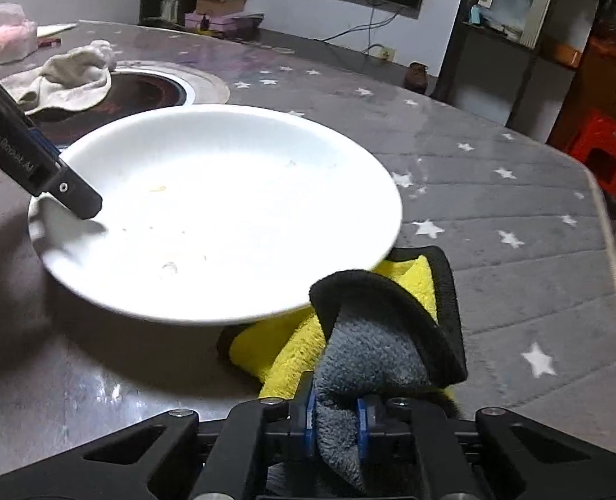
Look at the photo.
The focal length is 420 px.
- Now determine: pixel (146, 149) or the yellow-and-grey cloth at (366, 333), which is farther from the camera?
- pixel (146, 149)
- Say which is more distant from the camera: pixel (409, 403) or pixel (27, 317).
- pixel (27, 317)
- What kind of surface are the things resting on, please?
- A grey tabletop with white stars
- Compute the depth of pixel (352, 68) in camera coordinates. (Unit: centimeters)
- roughly 199.3 cm
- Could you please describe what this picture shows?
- A black gripper holds a yellow-and-grey cloth beside a white plate with a few small marks on it, while another black gripper holds the plate's edge at the left.
